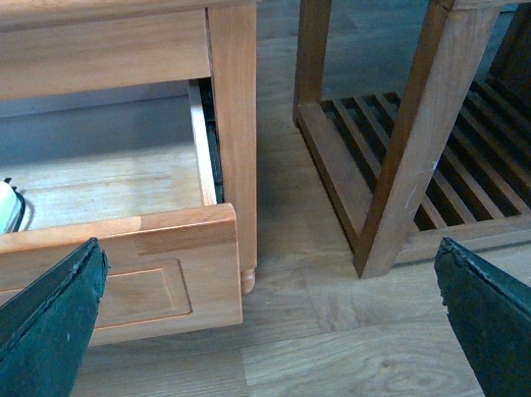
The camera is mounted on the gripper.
Before approaching the drawer near (158, 266), the arm must first move 5.3 cm to the left and 12.0 cm down.
The axial distance from the jaws to the drawer near (158, 266) is 11.3 cm.
